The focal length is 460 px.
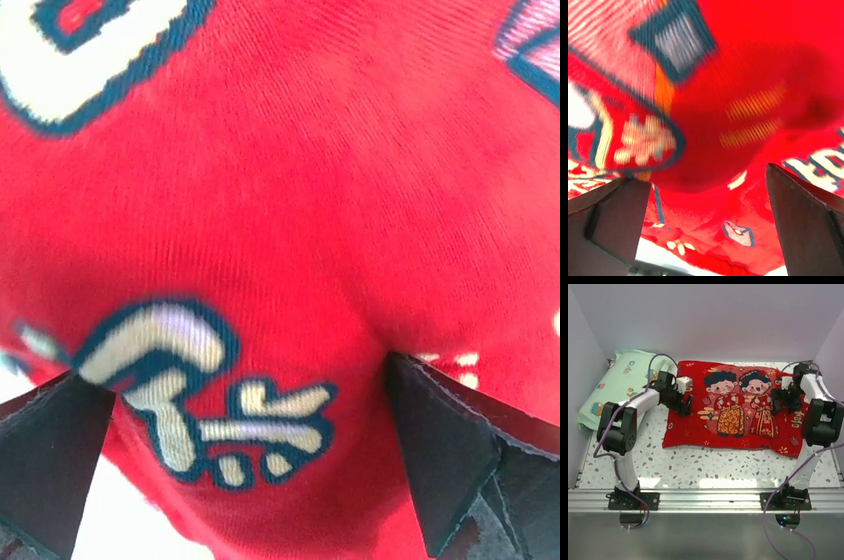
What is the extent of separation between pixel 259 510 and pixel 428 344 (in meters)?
0.082

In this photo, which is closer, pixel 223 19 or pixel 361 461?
pixel 223 19

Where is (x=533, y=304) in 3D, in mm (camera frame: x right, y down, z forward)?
(75, 7, 133)

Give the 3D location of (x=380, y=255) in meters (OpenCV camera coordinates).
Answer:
(0.028, -0.007, 0.127)

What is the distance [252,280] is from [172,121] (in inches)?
1.81

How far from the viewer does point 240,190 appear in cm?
12.0

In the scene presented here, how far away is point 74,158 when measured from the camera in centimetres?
11.7

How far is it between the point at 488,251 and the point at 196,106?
0.288ft

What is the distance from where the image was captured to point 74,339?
0.427 ft

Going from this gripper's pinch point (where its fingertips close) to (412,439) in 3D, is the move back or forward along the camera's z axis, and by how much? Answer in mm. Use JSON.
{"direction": "back", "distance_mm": 27}

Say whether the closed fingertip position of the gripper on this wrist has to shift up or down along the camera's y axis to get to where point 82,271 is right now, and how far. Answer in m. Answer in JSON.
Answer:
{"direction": "up", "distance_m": 0.028}

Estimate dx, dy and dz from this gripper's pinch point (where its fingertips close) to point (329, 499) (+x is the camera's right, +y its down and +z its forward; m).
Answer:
(0.026, 0.050, 0.008)

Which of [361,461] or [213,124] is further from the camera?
[361,461]

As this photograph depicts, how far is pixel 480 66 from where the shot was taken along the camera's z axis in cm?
11.9

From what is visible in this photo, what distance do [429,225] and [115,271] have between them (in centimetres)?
8.6

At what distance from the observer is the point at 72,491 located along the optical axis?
112 mm

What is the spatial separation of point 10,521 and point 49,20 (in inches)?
4.49

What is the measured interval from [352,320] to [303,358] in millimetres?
18

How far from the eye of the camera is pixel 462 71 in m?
0.119

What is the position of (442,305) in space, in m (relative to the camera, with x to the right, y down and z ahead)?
(0.047, 0.008, 0.131)

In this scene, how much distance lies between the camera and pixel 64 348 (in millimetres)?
132

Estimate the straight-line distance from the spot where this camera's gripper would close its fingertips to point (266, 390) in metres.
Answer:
0.017

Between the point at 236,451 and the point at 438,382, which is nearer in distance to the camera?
the point at 438,382

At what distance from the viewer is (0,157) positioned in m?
0.118

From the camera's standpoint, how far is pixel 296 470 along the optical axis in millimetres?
148
